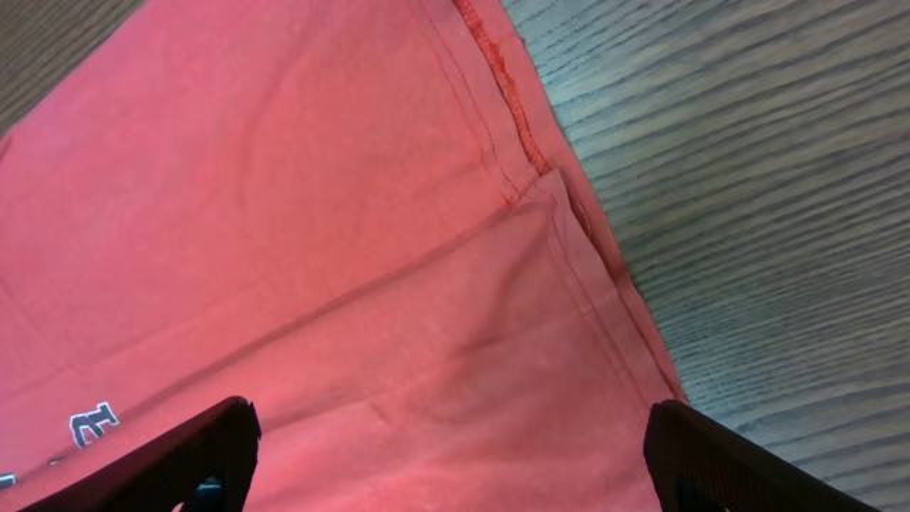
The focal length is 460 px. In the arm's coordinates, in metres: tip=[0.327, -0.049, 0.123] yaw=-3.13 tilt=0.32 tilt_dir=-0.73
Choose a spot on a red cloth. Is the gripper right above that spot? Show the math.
Red cloth: at (307, 239)
Going straight down, the gripper lands at: (517, 269)
Offset right in the image ≈ -0.112 m
Offset up in the image ≈ 0.008 m
Image right, in the arm's axes = (cos(yaw), sin(yaw)) = (cos(-3.13), sin(-3.13)) = (-1.000, -0.012)
Image up, in the arm's axes = (-sin(yaw), cos(yaw)) = (0.012, -1.000)
Move = offset right × image right + offset up × image up = -0.112 × (-1.000, -0.012) + 0.008 × (0.012, -1.000) = (0.112, -0.007) m
Target = tip + move = (0.327, -0.049) + (0.112, -0.007) = (0.439, -0.056) m
Distance to move = √(0.112² + (-0.007)²) = 0.112 m
Lined up (within 0.02 m)? 0.112 ≥ 0.02, so no
